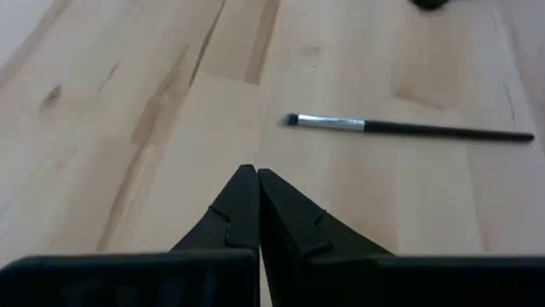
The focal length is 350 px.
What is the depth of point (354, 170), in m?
0.198
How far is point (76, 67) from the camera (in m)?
0.239
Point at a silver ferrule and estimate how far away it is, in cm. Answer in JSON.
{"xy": [319, 122], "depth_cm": 21.5}
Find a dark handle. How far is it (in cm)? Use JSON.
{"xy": [379, 127], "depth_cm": 21.4}
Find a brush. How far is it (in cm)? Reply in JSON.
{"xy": [293, 120], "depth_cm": 21.5}
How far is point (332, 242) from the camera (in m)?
0.062
